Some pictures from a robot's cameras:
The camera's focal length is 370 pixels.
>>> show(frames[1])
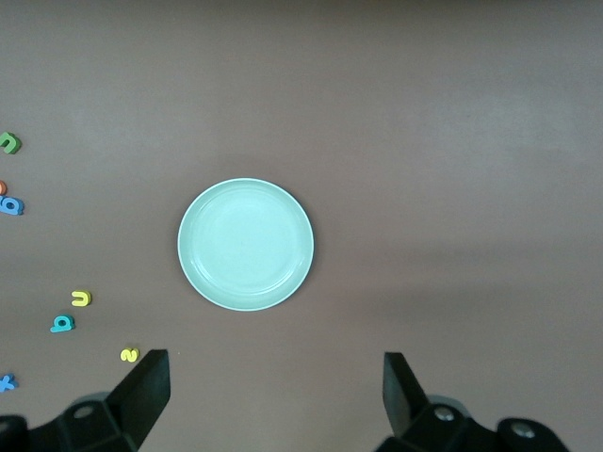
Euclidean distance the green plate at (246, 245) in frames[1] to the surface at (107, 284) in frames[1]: 0.22 m.
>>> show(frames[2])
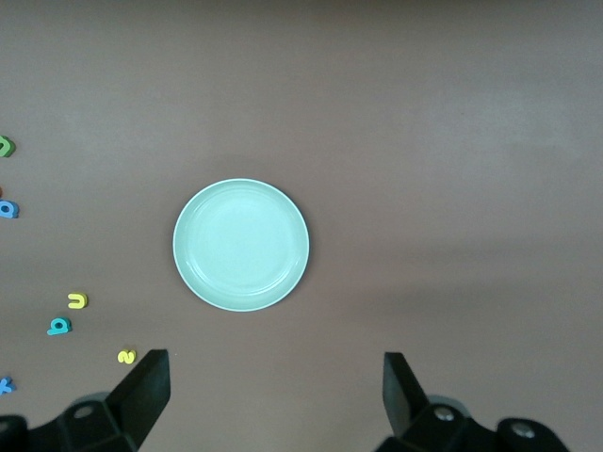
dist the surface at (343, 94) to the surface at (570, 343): 0.55 m.
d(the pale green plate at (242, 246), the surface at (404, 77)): 0.35 m.
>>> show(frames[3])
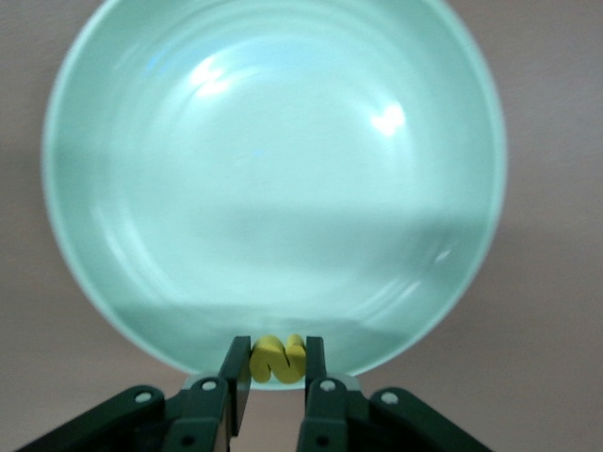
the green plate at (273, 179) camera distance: 0.18 m.
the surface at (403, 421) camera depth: 0.10 m.
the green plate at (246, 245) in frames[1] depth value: 0.55 m.
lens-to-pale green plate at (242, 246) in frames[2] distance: 0.55 m.
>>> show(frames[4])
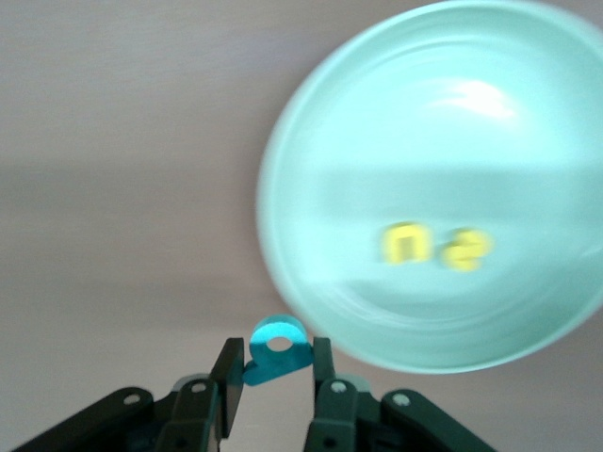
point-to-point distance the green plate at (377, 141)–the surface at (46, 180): 0.20 m.
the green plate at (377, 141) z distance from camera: 0.20 m.
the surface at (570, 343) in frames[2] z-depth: 0.60 m.
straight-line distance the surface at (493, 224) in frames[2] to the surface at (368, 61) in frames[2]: 0.31 m.
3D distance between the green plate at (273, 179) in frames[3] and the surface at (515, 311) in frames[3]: 0.16 m.
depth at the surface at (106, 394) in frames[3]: 0.20 m.
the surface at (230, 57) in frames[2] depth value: 0.52 m.
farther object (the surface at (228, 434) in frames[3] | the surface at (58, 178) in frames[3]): The surface at (58, 178) in frames[3].
